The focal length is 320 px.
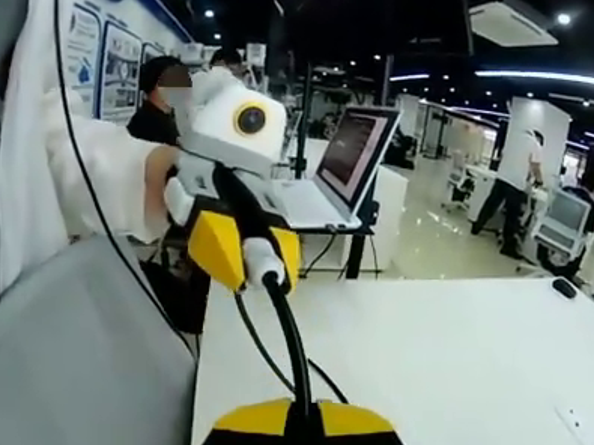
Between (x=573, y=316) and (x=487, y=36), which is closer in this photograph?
(x=573, y=316)

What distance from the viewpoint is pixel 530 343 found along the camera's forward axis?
1.657 feet

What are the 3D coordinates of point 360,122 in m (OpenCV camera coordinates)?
(0.146, -0.239, 0.715)

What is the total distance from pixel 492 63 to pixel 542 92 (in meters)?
1.507

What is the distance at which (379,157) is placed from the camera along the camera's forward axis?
0.578 metres

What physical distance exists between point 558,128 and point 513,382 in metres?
6.315

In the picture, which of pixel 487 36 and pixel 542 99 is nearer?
pixel 487 36

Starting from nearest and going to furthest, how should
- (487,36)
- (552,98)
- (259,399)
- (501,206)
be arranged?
1. (259,399)
2. (487,36)
3. (501,206)
4. (552,98)

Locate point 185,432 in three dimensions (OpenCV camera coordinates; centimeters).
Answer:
(-14.6, 26.1, 31.9)

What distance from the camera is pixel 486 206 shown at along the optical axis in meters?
3.323

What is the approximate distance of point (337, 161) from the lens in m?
0.773

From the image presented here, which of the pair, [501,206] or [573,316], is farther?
[501,206]

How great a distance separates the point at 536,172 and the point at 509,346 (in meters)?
3.239

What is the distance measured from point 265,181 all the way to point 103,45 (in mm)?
2620

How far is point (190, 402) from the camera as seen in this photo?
14.37 inches

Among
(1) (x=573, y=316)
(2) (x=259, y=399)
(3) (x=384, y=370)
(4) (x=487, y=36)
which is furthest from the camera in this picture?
(4) (x=487, y=36)

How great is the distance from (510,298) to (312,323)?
1.836 feet

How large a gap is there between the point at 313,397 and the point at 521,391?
0.365 m

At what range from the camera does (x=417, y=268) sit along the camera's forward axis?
8.211ft

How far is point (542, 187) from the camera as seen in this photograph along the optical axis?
2772mm

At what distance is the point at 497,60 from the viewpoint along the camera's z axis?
3.762 meters

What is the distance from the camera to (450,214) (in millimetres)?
4176

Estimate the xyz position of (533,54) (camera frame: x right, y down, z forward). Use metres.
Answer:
(3.103, -2.405, 2.936)
